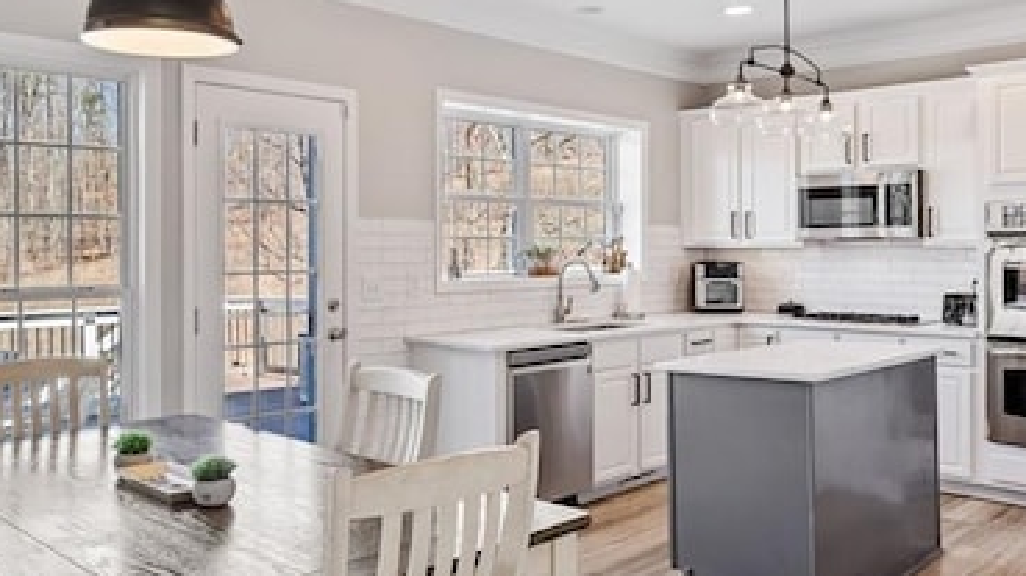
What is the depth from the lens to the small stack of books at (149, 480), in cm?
233.2
